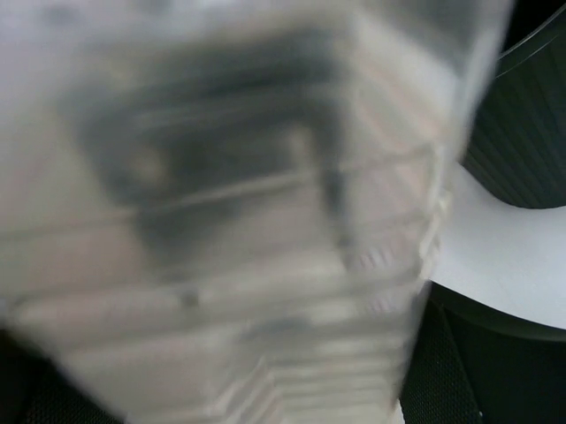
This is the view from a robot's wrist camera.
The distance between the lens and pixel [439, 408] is 8.5 centimeters.
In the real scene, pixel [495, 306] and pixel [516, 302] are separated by 2.5 centimeters, point to point.
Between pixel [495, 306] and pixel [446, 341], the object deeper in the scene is pixel [495, 306].
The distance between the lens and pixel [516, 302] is 42.3 centimeters.
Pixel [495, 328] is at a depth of 7.0 centimeters.
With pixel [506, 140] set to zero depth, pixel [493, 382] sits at -29.1 centimeters.
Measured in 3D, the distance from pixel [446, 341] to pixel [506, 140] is 35.1 centimeters.
